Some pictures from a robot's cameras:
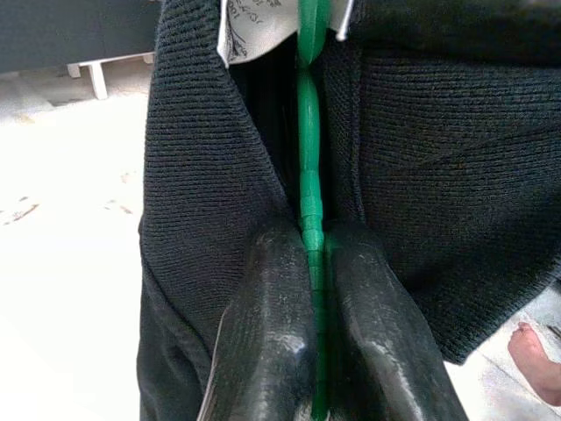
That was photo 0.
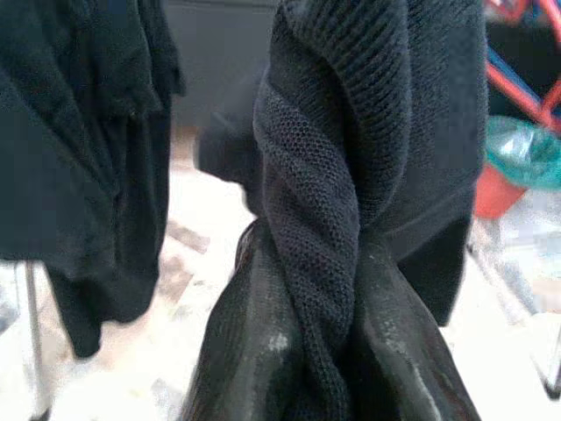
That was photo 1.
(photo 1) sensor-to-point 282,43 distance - 0.06 m
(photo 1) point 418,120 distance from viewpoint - 0.08 m
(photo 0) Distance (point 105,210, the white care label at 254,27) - 1.03 m
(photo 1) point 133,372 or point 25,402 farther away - Point 133,372
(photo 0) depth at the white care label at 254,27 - 0.08 m
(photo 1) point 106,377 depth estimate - 0.71 m
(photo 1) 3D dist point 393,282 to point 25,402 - 0.81 m
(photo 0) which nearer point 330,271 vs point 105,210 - Point 330,271
